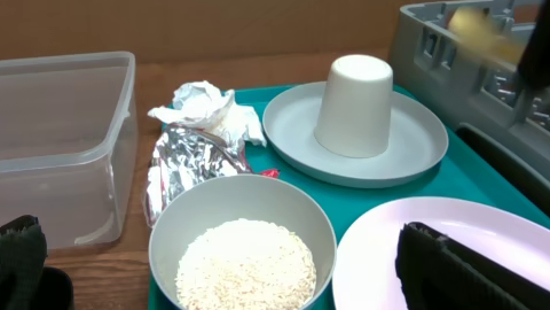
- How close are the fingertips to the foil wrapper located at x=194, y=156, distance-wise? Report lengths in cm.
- The gap is 23.1 cm.
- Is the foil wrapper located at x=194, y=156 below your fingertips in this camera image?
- No.
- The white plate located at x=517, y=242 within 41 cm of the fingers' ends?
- yes
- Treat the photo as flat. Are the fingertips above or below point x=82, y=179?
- In the photo, the fingertips are below point x=82, y=179.
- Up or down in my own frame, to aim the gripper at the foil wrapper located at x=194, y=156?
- You'd move down.
